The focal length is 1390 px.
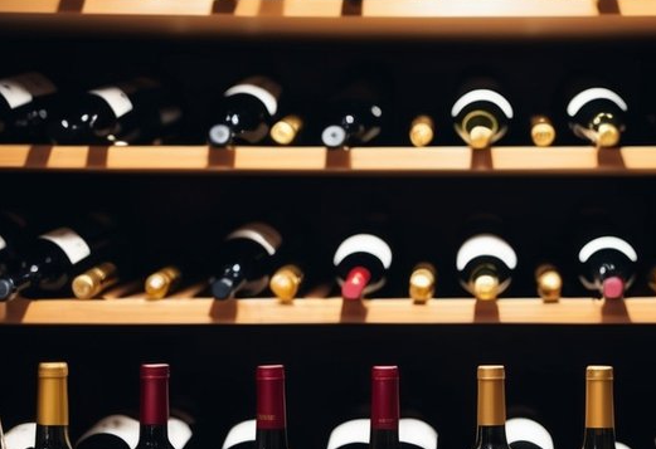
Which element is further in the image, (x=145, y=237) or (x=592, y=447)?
(x=145, y=237)

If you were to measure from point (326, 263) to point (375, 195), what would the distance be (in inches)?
6.4

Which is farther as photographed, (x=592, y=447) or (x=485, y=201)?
(x=485, y=201)

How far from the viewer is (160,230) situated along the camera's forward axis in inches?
107

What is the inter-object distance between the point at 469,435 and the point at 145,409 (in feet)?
4.58

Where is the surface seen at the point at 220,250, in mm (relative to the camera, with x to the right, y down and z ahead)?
(-189, 48, 2522)

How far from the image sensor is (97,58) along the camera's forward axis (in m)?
2.73

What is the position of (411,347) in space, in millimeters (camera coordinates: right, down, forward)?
(161, 239, 2695)

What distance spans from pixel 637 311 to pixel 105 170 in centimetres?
95

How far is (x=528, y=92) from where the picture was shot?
2.64m

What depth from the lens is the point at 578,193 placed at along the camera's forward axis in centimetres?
264

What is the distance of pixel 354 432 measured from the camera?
237 centimetres

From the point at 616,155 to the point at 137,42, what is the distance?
3.10 feet

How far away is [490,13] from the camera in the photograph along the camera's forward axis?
7.66 feet

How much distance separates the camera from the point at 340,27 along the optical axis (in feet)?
8.11

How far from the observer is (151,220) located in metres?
2.73

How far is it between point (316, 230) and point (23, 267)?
1.79 feet

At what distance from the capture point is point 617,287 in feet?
7.57

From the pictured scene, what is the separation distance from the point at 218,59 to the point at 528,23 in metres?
0.64

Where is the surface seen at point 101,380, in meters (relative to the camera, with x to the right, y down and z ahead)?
(-0.43, 0.30, 2.73)

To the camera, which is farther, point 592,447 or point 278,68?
point 278,68
